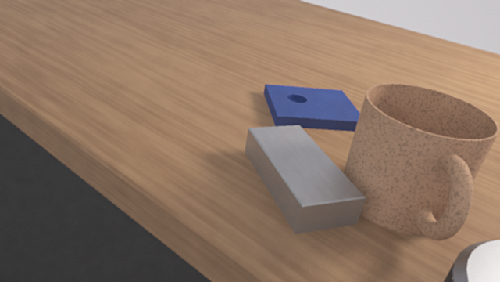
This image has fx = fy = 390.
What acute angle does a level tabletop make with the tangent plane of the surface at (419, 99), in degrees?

90°.

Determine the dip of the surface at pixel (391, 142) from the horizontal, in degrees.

90°.

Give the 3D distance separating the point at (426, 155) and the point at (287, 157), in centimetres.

8.1 cm.

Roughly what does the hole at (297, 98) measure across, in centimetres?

1.8 cm.

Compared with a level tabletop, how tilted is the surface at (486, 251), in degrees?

0°.

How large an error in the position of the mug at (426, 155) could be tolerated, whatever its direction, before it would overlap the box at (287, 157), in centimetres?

0.6 cm.

